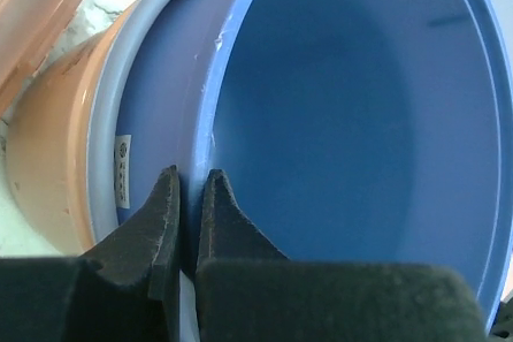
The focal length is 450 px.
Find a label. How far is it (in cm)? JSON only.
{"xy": [121, 139], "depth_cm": 17.9}
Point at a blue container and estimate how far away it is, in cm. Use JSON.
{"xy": [331, 70], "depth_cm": 30.5}
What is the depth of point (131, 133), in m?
0.176
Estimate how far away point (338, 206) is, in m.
0.316
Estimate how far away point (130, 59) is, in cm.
18.1
